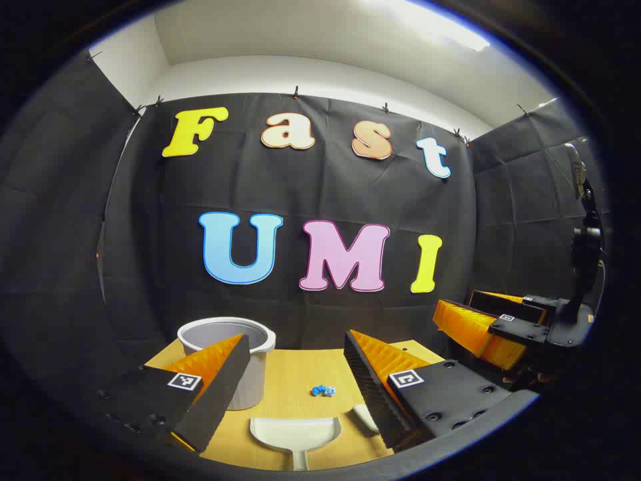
Calculate the distance from the surface at (216, 226) to the surface at (266, 167). (in cm) Answer in JSON. -> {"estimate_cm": 34.0}
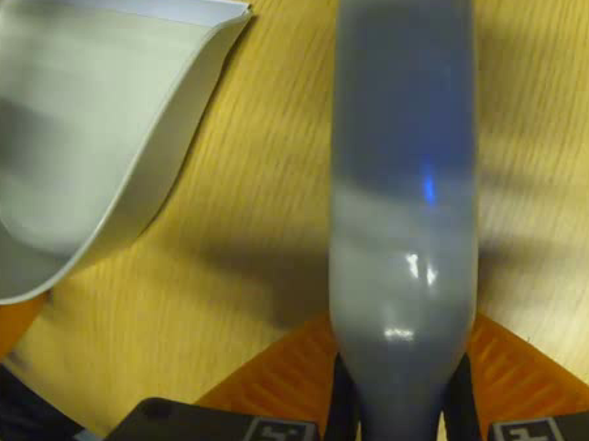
Calculate the distance from the surface at (557, 388) to the small broom located at (401, 157). (in cm) Answer in JSON. -> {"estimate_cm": 8.0}
